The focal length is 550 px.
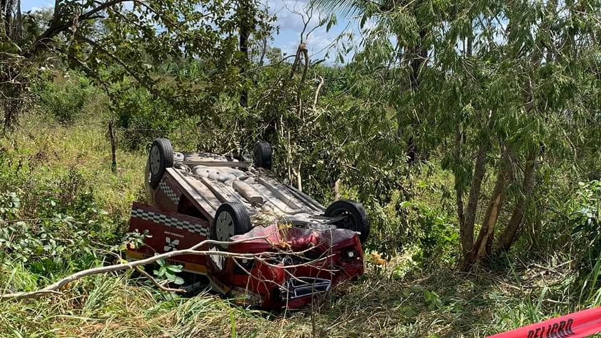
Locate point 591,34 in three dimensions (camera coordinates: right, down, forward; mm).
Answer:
(2293, -1056, 4309)

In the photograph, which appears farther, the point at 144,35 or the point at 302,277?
the point at 144,35

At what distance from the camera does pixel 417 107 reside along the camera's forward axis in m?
5.09

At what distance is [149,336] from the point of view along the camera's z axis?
13.4 feet

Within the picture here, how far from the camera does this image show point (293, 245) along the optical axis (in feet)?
17.7

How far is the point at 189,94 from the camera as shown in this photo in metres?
8.62

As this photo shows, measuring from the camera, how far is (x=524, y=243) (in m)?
5.91

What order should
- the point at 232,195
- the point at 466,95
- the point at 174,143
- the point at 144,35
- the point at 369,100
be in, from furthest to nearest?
the point at 174,143 → the point at 144,35 → the point at 232,195 → the point at 369,100 → the point at 466,95

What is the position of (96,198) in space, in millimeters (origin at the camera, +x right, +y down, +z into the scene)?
(-3689, 525, 9883)

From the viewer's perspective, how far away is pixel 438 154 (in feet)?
18.5

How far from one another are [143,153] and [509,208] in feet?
37.7

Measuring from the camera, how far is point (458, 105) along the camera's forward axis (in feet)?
14.9

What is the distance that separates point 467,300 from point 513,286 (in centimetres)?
52

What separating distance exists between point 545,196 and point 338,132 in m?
2.39

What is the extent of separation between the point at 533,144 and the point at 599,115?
1.08m

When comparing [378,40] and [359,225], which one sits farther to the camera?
[359,225]

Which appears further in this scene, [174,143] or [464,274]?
[174,143]

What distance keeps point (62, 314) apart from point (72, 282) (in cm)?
39

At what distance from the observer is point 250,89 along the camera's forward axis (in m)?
8.70

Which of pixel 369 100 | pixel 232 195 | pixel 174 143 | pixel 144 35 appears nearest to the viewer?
pixel 369 100

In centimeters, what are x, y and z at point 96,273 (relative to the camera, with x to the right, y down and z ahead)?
(-160, 82, 430)

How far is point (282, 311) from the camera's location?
5348mm

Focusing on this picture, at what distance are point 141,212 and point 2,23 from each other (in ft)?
11.2
